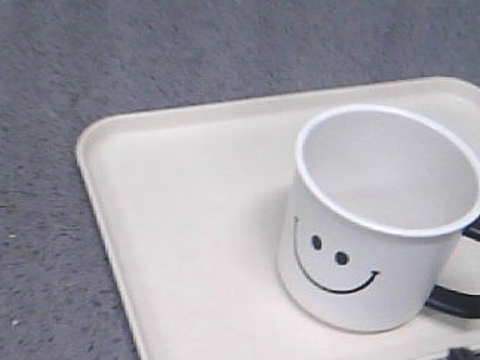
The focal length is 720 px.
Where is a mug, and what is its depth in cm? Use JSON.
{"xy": [390, 190], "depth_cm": 40.4}
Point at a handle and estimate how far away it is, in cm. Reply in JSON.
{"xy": [465, 305], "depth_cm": 37.8}
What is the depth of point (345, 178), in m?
0.400
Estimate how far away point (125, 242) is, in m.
0.411
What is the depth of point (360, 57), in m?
0.569
